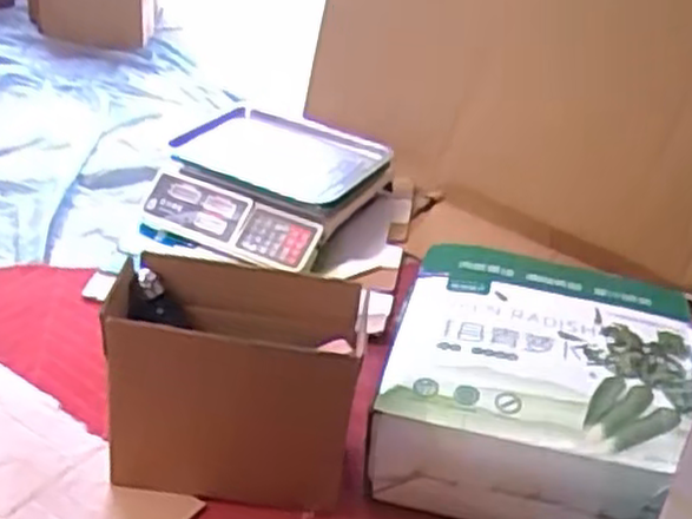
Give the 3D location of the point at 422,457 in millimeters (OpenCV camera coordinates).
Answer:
(84, 216, 976)

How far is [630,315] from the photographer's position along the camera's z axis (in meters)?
1.141

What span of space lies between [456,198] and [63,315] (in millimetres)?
723

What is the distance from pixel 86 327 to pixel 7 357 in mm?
115

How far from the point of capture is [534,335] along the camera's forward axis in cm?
109.4

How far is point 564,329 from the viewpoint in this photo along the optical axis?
110.5 cm

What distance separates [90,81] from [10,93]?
20.8 cm

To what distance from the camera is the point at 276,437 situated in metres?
0.955

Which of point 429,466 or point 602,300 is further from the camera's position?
point 602,300

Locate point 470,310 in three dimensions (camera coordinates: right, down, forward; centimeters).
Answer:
(15.8, 6.5, 112.7)

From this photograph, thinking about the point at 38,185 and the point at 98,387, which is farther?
the point at 38,185

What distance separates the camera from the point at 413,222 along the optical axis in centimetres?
160.4

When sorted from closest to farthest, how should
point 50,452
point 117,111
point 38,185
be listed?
point 50,452 < point 38,185 < point 117,111

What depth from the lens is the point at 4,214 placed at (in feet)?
5.081

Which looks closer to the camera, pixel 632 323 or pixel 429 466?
pixel 429 466

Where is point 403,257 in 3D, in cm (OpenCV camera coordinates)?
(9.9, -0.3, 152.7)

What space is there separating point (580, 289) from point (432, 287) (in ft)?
0.646

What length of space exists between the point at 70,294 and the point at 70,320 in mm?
65

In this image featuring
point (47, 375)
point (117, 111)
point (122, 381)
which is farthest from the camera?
point (117, 111)

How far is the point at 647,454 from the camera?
0.938 m

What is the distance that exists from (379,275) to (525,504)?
518mm

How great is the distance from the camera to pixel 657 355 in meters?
1.081

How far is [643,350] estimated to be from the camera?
108.9 centimetres
